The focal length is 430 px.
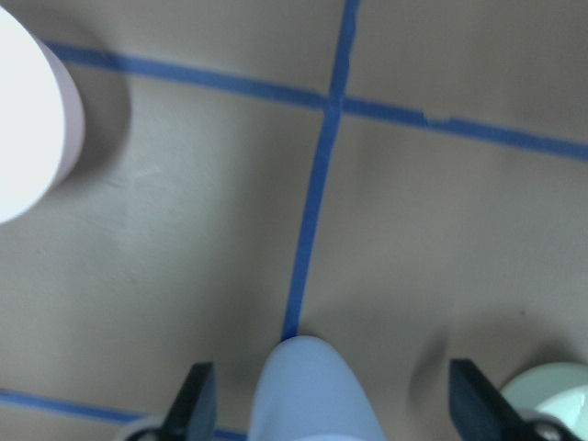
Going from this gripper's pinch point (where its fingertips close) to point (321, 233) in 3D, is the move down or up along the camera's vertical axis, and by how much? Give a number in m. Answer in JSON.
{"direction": "up", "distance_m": 0.050}

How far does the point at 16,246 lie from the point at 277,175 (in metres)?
0.178

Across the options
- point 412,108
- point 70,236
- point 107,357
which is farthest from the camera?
point 107,357

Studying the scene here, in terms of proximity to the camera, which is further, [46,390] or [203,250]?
[46,390]

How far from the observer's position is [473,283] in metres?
0.281

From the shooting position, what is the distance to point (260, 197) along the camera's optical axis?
271mm

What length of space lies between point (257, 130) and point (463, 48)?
13.0 cm

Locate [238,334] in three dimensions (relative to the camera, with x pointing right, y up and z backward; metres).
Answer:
(-0.040, -0.077, -0.293)

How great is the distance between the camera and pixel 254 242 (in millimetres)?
278

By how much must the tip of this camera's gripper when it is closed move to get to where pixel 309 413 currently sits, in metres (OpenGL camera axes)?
(-0.006, -0.032, -0.039)

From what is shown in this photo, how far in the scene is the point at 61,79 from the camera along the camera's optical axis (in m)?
0.223

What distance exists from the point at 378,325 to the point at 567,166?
155 mm

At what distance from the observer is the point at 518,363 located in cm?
29.4

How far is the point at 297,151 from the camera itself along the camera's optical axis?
0.264 meters

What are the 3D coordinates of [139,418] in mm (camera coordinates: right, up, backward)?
(-114, -142, -308)

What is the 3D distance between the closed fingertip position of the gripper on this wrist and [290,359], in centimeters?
10.3

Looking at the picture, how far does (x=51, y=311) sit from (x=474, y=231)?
0.287 m

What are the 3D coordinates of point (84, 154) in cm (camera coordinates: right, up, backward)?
(-13.2, 4.2, -26.5)

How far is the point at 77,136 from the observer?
0.802 feet

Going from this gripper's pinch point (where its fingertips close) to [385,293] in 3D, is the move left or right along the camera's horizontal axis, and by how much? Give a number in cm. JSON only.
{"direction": "right", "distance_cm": 4.7}

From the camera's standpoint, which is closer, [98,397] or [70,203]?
[70,203]

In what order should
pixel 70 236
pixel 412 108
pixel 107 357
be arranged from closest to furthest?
pixel 412 108, pixel 70 236, pixel 107 357

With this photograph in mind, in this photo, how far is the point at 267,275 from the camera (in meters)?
0.283

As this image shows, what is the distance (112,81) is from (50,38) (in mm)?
43

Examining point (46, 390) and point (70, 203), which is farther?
point (46, 390)

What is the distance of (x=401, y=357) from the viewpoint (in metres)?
0.294

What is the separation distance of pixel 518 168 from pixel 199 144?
19.8cm
